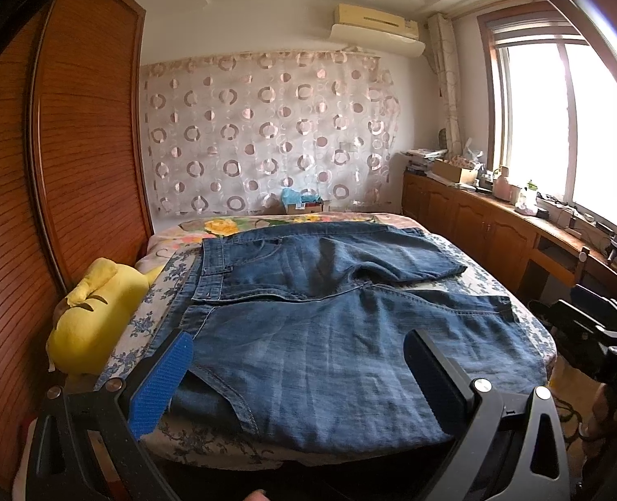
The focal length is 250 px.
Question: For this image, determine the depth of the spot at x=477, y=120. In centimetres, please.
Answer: 154.1

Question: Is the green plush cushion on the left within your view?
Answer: There is a plush cushion on the left, but it is yellow, not green.

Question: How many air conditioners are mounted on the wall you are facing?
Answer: There is one air conditioner on the wall.

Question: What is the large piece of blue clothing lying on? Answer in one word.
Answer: Bed

